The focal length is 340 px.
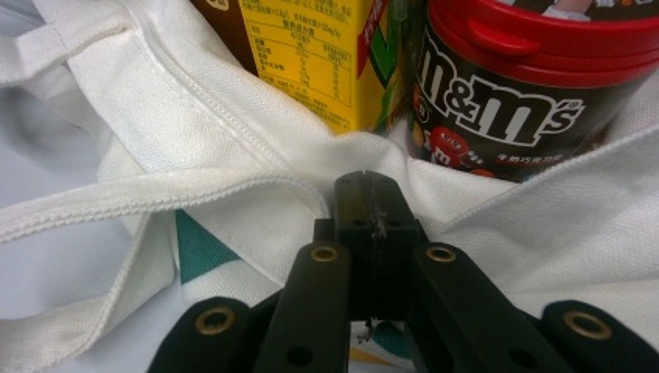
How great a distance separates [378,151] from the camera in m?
0.10

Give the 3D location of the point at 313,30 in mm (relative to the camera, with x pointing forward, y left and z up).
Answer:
(95, 4, 44)

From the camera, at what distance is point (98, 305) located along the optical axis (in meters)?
0.10

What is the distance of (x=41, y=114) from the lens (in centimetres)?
17.9

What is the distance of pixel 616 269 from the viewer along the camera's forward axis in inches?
3.23

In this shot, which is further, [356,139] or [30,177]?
[30,177]

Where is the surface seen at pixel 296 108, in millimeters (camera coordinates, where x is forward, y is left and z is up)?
(91, 9, 21)

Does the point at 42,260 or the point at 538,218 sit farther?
the point at 42,260

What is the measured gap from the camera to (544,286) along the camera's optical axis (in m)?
0.09

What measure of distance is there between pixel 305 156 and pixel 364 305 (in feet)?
0.13

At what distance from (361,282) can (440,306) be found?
22mm

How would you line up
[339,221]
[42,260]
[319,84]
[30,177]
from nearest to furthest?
[339,221] → [319,84] → [42,260] → [30,177]

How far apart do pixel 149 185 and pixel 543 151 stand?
0.11 metres

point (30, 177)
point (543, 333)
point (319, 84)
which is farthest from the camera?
point (30, 177)

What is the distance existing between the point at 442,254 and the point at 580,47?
0.06 metres

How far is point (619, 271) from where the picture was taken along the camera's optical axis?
8.2cm

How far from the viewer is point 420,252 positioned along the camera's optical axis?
70 millimetres

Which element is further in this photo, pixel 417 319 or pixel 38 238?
pixel 38 238

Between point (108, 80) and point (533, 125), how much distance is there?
0.408 feet

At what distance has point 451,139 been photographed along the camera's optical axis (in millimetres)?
113

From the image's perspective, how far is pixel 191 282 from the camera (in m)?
0.10

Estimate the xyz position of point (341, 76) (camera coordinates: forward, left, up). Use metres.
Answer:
(0.102, -0.004, 0.033)
